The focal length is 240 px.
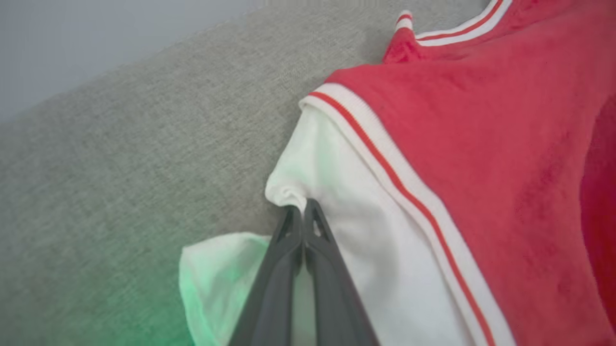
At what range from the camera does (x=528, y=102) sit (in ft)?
0.520

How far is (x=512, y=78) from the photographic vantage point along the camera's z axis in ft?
0.536

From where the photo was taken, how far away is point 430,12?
20.6 cm
